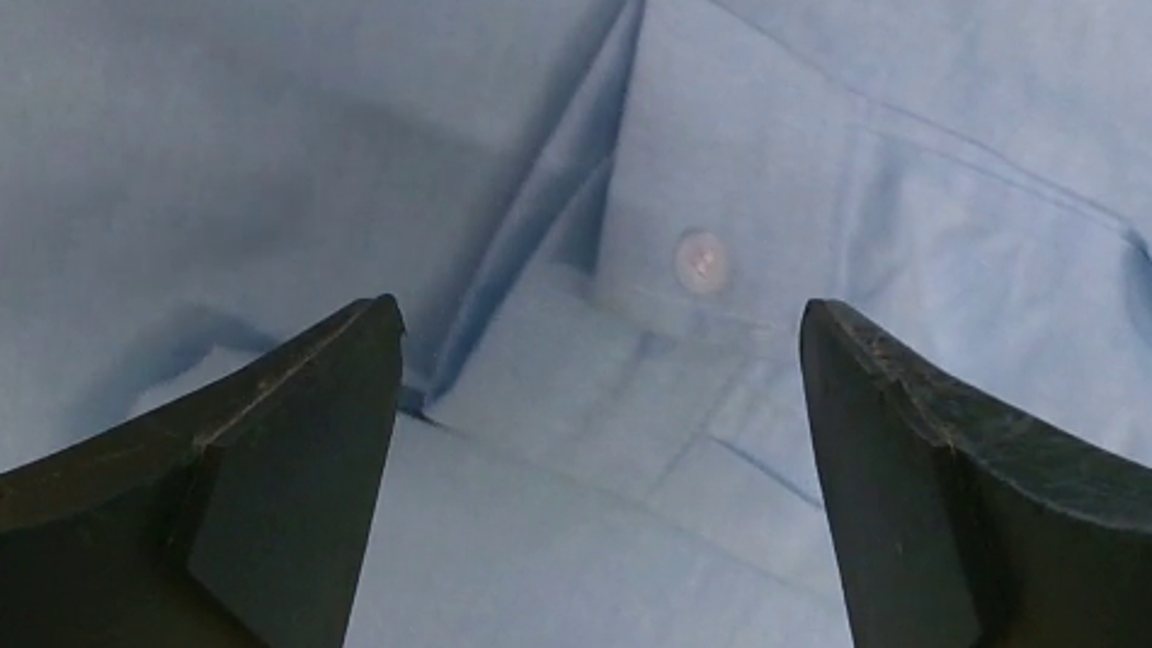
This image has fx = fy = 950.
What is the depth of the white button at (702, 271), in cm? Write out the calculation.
Actual size ≈ 1.3 cm
Opposite edges: (702, 231), (702, 294)
Apparent size = 294 - 231 = 63 px
Distance = focal length × actual size / apparent size = 950 × 1.3 / 63 = 19.6 cm
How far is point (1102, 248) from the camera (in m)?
0.234
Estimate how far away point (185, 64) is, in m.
0.156
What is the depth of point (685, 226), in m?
0.193
